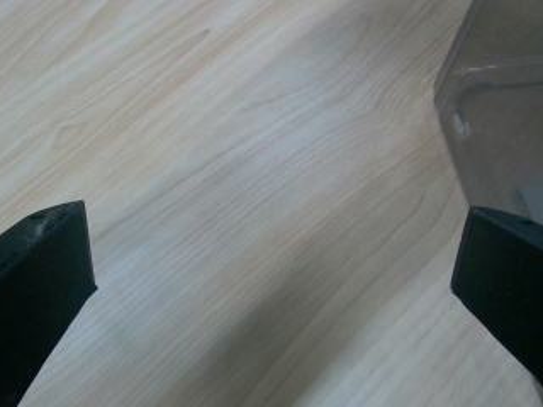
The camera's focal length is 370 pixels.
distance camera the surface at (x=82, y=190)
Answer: 181 mm.
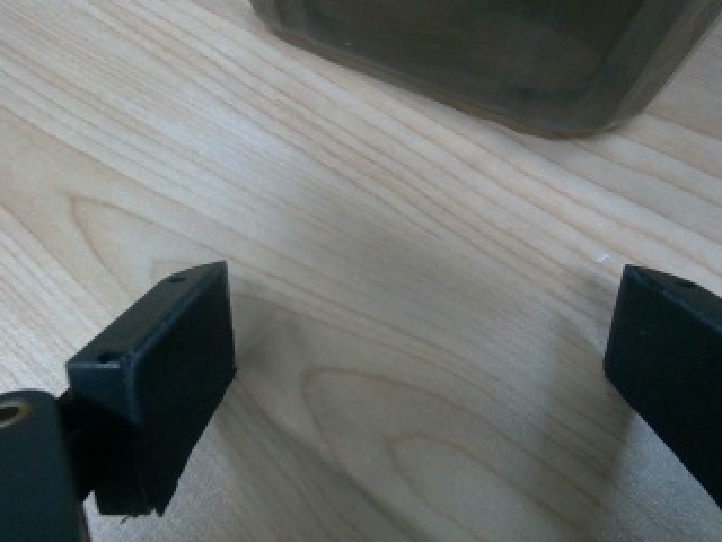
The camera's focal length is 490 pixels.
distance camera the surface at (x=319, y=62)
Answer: 146 mm.
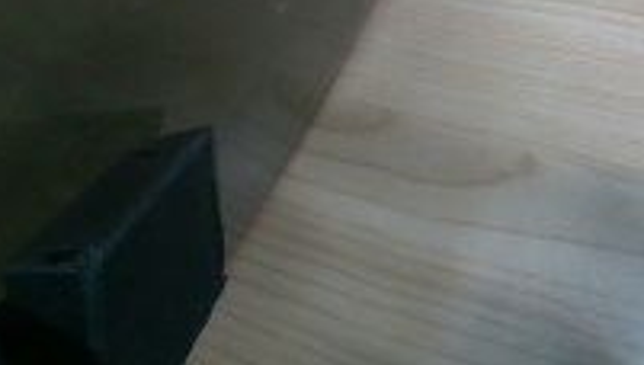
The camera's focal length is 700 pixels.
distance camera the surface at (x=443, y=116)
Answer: 155 mm.
